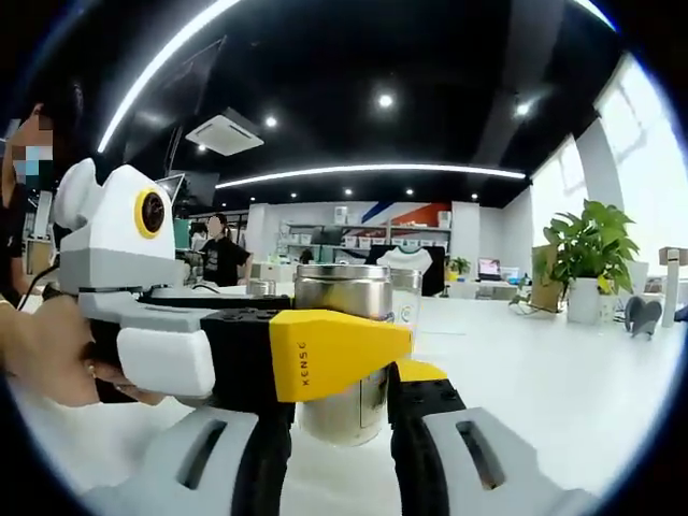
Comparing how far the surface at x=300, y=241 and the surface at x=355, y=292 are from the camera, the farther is the surface at x=300, y=241.
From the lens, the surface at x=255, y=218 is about 17.6 ft away.
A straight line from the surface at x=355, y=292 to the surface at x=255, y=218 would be 19.0 ft long.
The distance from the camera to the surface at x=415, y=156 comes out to 11.7 ft.
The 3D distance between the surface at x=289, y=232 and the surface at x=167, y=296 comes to 17.9 ft.
